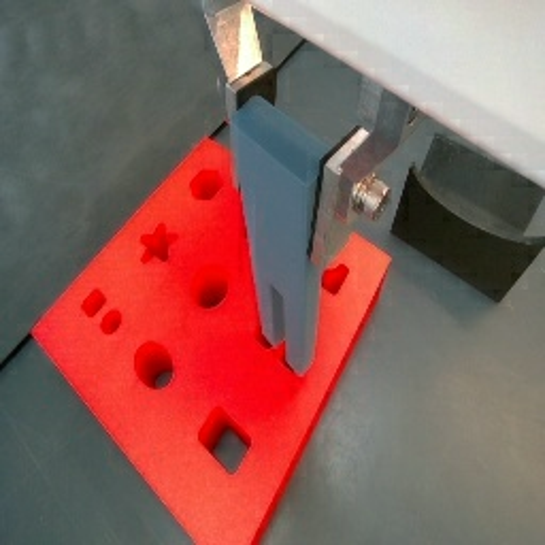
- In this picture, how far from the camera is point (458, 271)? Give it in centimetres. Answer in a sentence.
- Point (458, 271) sits about 33.8 cm away.
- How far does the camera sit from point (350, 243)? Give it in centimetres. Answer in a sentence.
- It's roughly 30.6 cm from the lens.
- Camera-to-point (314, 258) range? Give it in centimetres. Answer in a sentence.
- The depth is 13.4 cm.
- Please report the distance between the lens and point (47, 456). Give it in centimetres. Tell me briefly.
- Approximately 29.1 cm.
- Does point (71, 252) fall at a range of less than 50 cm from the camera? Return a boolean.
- true
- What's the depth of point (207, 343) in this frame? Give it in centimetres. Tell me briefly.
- Looks like 27.3 cm.
